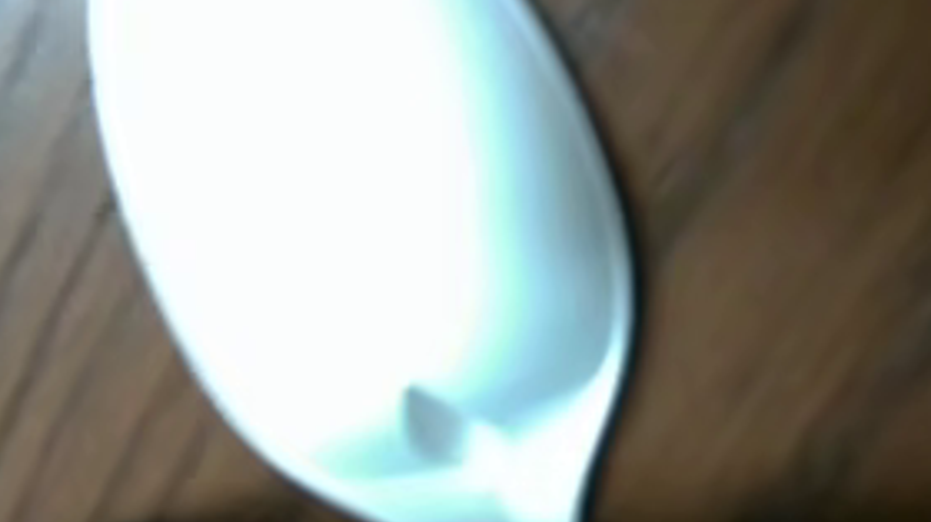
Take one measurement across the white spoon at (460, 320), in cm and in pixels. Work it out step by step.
True size ≈ 3.6 cm
Edges: (234, 423), (628, 244)
Apparent size = √((628 - 234)² + (423 - 244)²) = 433 px
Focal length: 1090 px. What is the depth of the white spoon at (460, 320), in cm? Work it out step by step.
Distance from the camera = focal length × true size / apparent size = 1090 × 3.6 / 433 = 9.1 cm
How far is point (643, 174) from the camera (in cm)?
8.6
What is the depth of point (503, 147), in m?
0.08
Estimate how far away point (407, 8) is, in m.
0.08
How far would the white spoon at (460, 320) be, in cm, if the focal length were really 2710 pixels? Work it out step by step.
Distance from the camera = focal length × true size / apparent size = 2710 × 3.6 / 433 = 22.5 cm
